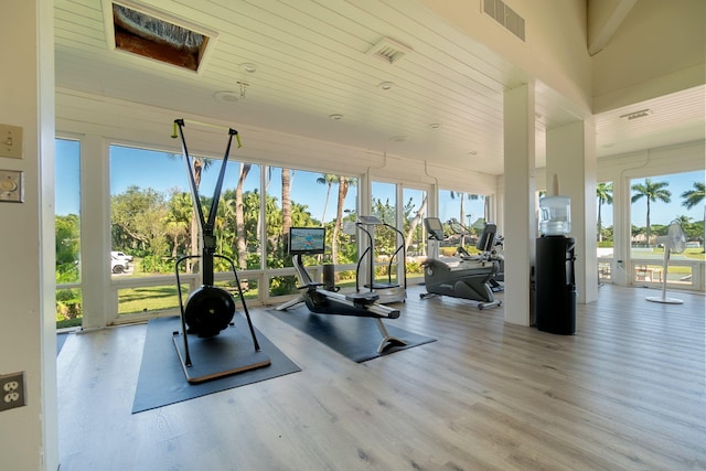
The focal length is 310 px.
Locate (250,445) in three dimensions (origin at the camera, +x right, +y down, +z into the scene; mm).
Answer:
(-579, 1189, 1746)

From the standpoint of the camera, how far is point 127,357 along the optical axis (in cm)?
305

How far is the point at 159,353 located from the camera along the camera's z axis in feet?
10.3

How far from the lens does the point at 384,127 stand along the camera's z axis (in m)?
5.43

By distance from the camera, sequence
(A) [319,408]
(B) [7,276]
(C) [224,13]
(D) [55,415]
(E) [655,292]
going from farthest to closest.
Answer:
(E) [655,292]
(C) [224,13]
(A) [319,408]
(D) [55,415]
(B) [7,276]

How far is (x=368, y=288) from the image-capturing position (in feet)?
18.6

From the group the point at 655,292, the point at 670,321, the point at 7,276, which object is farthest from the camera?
the point at 655,292

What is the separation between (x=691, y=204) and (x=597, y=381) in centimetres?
667

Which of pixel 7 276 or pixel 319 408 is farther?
pixel 319 408

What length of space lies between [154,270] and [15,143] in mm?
3844

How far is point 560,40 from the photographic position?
4340 millimetres

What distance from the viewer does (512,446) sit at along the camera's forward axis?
1.70m

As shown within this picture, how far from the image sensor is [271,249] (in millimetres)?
5672

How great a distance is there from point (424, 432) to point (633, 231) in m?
8.11

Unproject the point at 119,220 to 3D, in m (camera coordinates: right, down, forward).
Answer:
(-3.31, -0.22, 4.37)

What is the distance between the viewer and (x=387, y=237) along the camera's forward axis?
24.1 feet

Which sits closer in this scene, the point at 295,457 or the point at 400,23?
the point at 295,457

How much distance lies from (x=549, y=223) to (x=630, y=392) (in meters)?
2.44

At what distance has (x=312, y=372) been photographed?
106 inches

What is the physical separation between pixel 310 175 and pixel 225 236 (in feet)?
6.62

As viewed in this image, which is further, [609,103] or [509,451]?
[609,103]

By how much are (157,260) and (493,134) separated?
6167 mm

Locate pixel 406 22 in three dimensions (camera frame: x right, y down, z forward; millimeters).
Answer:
(477, -1898, 2744)
